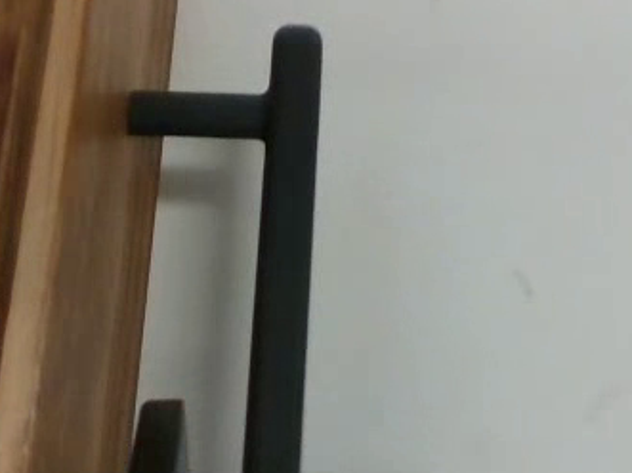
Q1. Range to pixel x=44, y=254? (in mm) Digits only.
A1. 260

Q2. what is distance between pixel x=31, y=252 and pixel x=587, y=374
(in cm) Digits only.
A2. 18.5

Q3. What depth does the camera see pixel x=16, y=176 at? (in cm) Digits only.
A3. 25.9

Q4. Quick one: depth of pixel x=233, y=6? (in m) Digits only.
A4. 0.420

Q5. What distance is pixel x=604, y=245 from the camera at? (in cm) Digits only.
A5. 37.7

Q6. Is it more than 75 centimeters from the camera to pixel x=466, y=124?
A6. No

